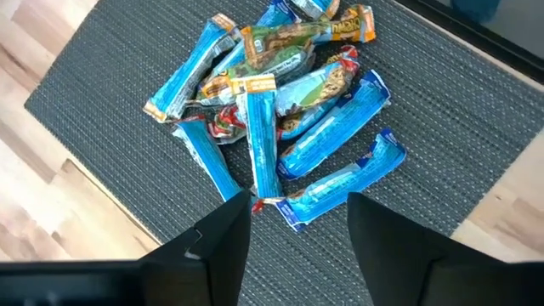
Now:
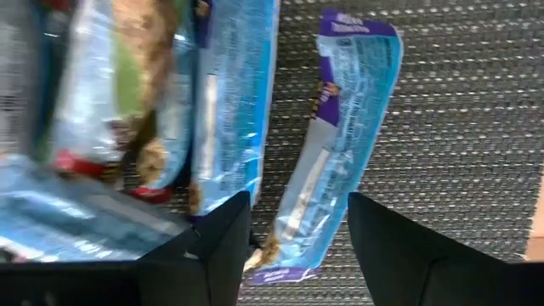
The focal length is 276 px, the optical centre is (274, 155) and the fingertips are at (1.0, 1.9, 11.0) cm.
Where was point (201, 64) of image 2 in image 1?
[332, 110]
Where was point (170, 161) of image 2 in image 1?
[295, 130]
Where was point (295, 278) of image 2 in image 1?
[292, 221]
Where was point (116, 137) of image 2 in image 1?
[290, 109]
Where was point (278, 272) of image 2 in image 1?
[290, 208]
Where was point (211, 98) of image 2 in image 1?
[326, 123]
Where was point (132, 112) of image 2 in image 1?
[302, 106]
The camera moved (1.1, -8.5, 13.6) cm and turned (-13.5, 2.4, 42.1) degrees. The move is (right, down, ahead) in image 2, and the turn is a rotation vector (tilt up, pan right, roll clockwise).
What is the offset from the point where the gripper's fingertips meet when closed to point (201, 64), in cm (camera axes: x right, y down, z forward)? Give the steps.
Match in image 1: (332, 110)
Lens distortion: small
Without the rotation = (332, 110) rotated by (13.5, -2.4, -42.1) degrees = (253, 19)
Shift in x = 253 - 201 = 52 px
Pixels from centre = 253 - 274 = -21 px
Depth = (focal length * move right - pixels from centre * move ahead) / shift = (276 * 1.1 - (-21) * 13.6) / 52 = (303.6 - (-285.6)) / 52 = 589.2 / 52 = 11.3 cm
Right of the camera = (x - centre x) * depth / focal length = (201 - 274) * 11.3 / 276 = -3.0 cm
Down from the camera = (y - centre y) * depth / focal length = (64 - 155) * 11.3 / 276 = -3.7 cm
Offset = (right, down, depth) - fingertips = (-3.0, -3.7, 11.3) - (1.0, 1.9, 11.0) = (-4.0, -5.6, 0.3) cm
Between the fingers? no
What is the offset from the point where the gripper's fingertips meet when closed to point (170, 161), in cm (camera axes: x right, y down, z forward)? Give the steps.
Match in image 1: (295, 130)
Lens distortion: small
Without the rotation = (295, 130) rotated by (13.5, -2.4, -42.1) degrees = (238, 64)
Shift in y = 64 - 161 = -97 px
Pixels from centre = 64 - 155 = -91 px
Depth = (focal length * move down - pixels from centre * move ahead) / shift = (276 * (-8.5) - (-91) * 13.6) / (-97) = (-2346 - (-1237.6)) / (-97) = -1108.4 / (-97) = 11.4 cm
Right of the camera = (x - centre x) * depth / focal length = (170 - 274) * 11.4 / 276 = -4.3 cm
Down from the camera = (y - centre y) * depth / focal length = (161 - 155) * 11.4 / 276 = 0.2 cm
Offset = (right, down, depth) - fingertips = (-4.3, 0.2, 11.4) - (1.0, 1.9, 11.0) = (-5.3, -1.7, 0.4) cm
Between the fingers? no
